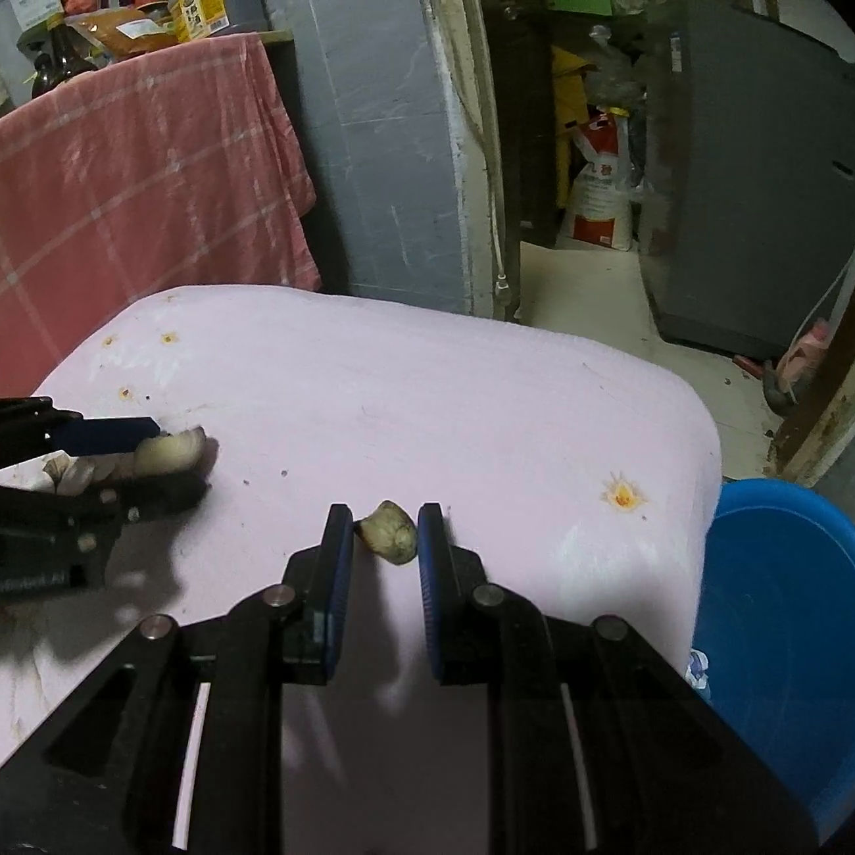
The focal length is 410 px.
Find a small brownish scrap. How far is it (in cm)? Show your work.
Position in the image: (387, 531)
Opposite edges: (372, 511), (411, 561)
Size in pixels = √((411 - 372)² + (561 - 511)²) = 63 px
Real size ≈ 2.0 cm
Distance = focal length × real size / size in pixels = 410 × 2.0 / 63 = 13.0 cm
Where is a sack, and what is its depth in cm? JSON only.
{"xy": [598, 196], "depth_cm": 105.4}
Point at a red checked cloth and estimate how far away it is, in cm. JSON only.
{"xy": [125, 184], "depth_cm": 29.0}
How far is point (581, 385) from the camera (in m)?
0.158
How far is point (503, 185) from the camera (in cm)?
49.7
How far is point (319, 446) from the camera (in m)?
0.165
